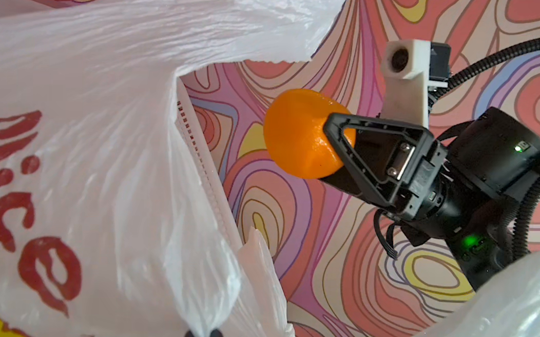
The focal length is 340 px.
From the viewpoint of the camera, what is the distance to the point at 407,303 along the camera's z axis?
2.568ft

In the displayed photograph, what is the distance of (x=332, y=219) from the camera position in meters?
0.796

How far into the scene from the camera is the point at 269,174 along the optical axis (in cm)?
81.9

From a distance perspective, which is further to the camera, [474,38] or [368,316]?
[368,316]

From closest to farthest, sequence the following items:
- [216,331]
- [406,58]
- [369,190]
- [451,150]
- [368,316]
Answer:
[216,331] → [369,190] → [406,58] → [451,150] → [368,316]

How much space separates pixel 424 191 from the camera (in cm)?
32.7

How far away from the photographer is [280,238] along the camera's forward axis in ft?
2.721

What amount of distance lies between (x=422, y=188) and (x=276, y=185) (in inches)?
19.91

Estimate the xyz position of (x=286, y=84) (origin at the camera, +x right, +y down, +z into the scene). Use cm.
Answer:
(3.0, -17.7, 78.8)

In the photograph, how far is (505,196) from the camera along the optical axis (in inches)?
14.71

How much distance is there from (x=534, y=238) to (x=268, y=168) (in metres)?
0.483

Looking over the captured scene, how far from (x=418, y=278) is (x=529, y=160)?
1.516ft

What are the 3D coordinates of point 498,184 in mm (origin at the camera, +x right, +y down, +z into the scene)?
(202, 13, 367)

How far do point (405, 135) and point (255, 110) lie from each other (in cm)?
52.9

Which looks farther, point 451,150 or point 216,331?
point 451,150

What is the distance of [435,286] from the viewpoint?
2.510 feet

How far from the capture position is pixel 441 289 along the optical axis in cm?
76.3
